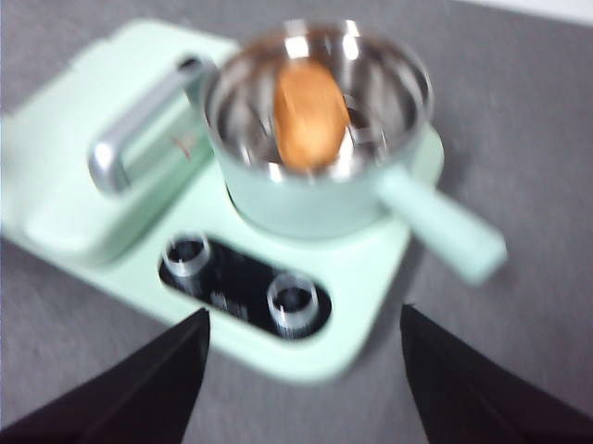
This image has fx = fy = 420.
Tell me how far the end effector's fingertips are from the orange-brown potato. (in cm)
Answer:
Estimated at 18.5 cm.
